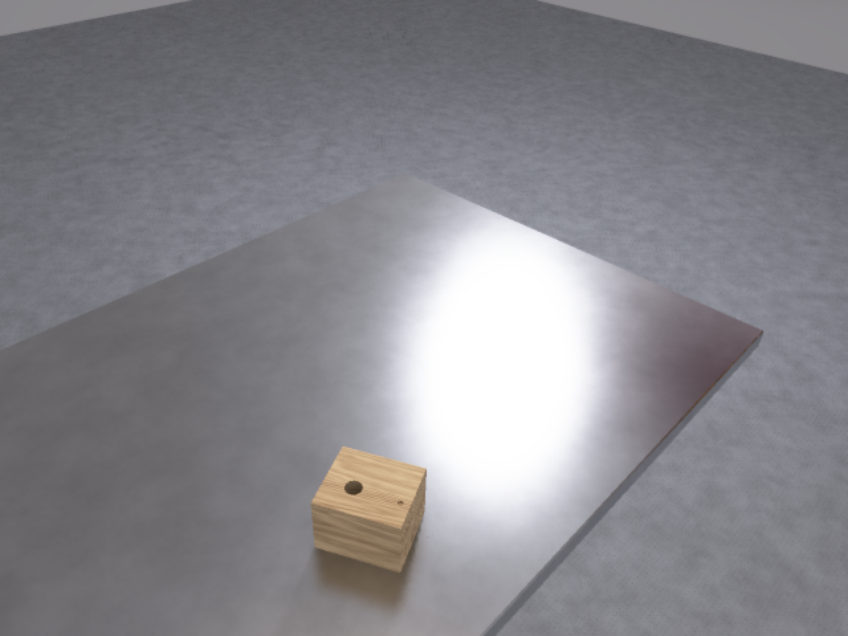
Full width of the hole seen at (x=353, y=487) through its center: 18 mm
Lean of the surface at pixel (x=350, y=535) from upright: 0 degrees
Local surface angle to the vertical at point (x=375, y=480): 90 degrees
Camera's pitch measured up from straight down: 53 degrees
